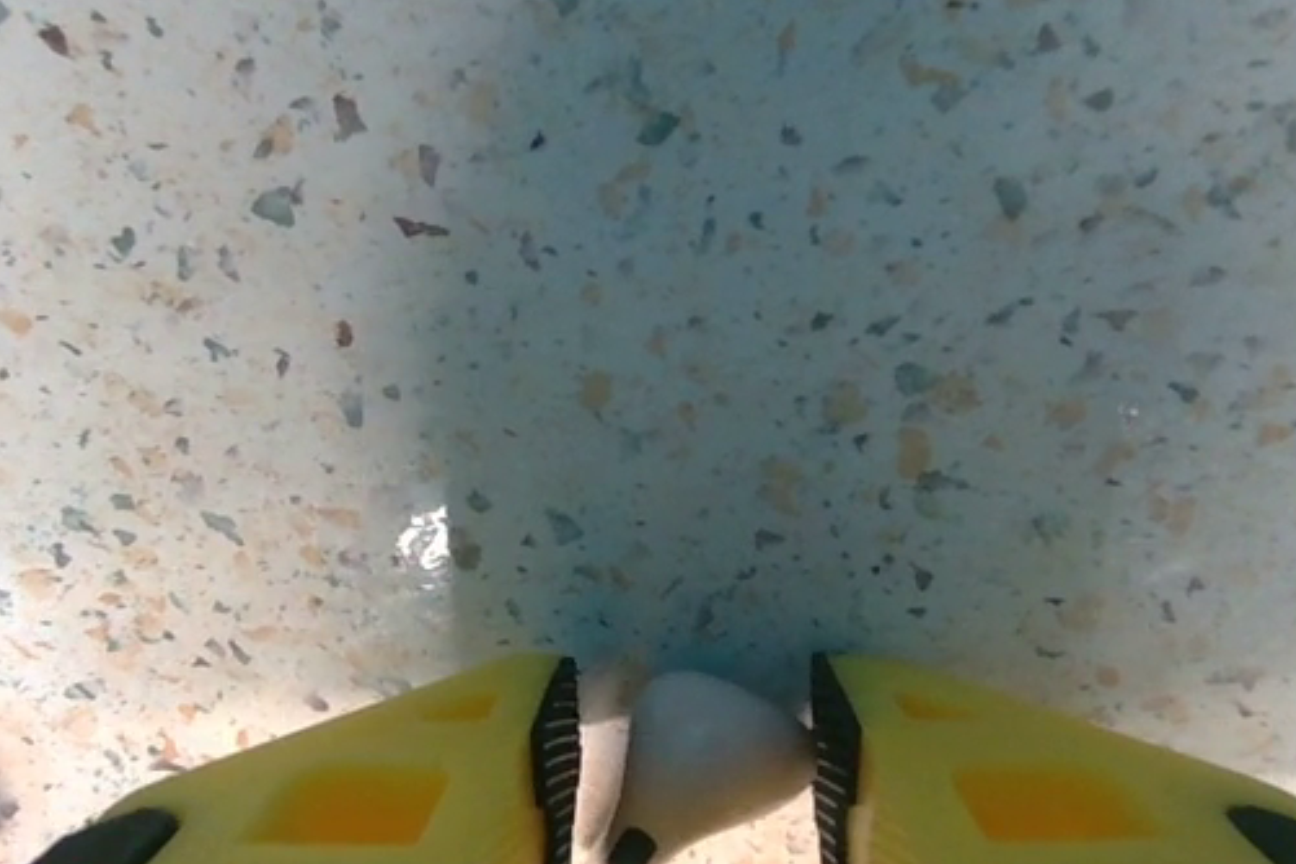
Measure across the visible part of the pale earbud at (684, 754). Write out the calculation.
Actual span: about 1.4 cm
Endpoints: (650, 687), (722, 828)
Span in the image = sqrt((722 - 650)^2 + (828 - 687)^2) = 158 px
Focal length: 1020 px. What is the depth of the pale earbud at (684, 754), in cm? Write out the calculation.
Distance from the camera = focal length * actual span / span in the image = 1020 * 1.4 / 158 = 9.0 cm
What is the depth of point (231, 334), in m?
0.086
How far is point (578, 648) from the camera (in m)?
0.093
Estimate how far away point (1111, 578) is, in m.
0.084
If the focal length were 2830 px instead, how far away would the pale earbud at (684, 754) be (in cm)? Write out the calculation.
Distance from the camera = focal length * actual span / span in the image = 2830 * 1.4 / 158 = 25.1 cm
